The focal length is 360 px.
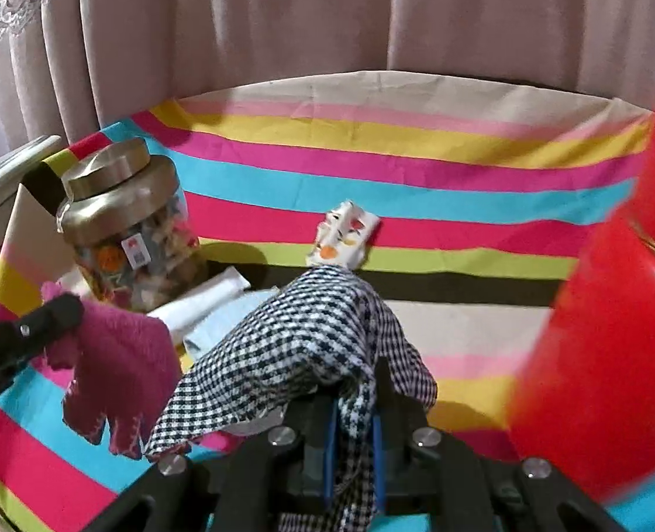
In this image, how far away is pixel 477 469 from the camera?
61 mm

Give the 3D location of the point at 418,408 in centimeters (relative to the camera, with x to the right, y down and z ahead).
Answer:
(2.4, 3.8, 8.8)

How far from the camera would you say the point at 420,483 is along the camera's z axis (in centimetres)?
6.4

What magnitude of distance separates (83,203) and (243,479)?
0.970ft

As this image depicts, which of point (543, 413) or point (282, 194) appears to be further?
point (282, 194)

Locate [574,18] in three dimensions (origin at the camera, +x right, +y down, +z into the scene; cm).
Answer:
(33.1, -35.0, 32.2)

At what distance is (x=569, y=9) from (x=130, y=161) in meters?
0.564

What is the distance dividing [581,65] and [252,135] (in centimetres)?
51.2

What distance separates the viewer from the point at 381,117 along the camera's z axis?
475mm

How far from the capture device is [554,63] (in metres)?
0.380

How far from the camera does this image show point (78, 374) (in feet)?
0.502

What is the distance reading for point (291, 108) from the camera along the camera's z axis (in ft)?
1.636

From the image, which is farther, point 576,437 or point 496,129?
point 496,129

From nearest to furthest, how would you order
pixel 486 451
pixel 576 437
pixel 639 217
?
pixel 639 217
pixel 576 437
pixel 486 451

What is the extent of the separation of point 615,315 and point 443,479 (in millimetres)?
109

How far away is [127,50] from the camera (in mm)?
426

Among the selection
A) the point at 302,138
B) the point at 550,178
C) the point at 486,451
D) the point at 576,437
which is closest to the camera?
the point at 576,437

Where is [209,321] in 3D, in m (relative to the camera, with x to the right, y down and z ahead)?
(-0.102, 0.047, 0.295)

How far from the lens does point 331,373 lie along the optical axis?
8.9 cm

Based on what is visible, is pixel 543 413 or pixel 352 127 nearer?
pixel 543 413

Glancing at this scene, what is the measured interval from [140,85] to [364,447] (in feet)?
1.987

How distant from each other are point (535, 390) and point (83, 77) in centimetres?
66.1

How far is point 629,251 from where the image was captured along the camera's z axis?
0.106 meters
